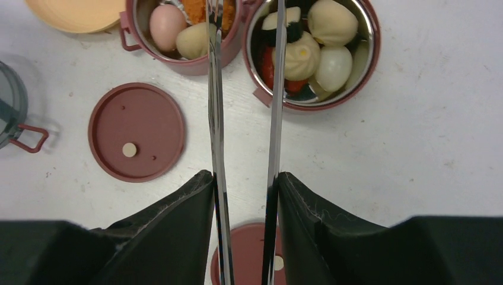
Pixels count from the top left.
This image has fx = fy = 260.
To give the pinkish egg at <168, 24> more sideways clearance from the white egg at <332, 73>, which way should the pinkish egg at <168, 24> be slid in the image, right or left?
left
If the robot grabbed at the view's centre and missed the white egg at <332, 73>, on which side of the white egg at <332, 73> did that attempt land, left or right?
left
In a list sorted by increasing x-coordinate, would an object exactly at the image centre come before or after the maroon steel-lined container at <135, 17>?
after
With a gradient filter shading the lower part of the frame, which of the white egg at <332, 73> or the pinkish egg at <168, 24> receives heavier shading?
the white egg
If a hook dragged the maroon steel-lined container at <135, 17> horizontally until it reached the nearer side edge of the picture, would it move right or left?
left
